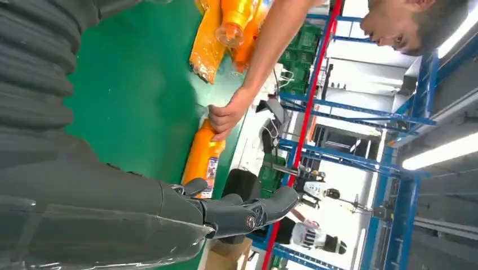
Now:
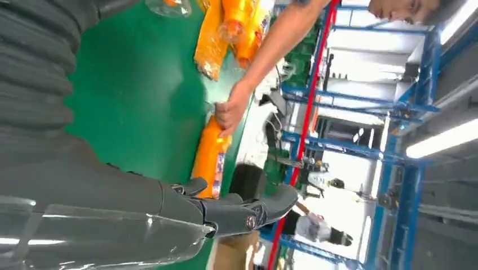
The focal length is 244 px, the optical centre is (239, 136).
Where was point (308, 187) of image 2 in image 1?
[304, 196]
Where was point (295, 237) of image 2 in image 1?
[289, 246]
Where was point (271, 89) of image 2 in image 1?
[269, 95]
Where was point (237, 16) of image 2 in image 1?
[235, 18]
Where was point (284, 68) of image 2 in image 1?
[283, 74]
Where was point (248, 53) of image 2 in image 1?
[245, 57]
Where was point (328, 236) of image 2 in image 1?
[323, 244]
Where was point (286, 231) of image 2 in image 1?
[279, 240]
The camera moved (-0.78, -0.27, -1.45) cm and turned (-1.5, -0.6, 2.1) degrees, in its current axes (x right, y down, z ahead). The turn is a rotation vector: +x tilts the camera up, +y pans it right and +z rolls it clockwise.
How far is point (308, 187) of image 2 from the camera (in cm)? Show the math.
Same point in image 1: (304, 196)
Lens distortion: small
Without the rotation = (304, 196) rotated by (1.5, 0.6, -2.1) degrees = (308, 187)
Parallax in x = 308 - 308 = 0 px, too small to triangulate
Depth by eye ~ 392.5 cm
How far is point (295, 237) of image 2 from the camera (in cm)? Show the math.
Same point in image 1: (289, 246)
Lens distortion: small
Without the rotation = (289, 246) rotated by (1.5, 0.6, -2.1) degrees = (295, 237)
Parallax in x = 295 - 295 = 0 px, too small to triangulate
Depth by eye ~ 256.7 cm
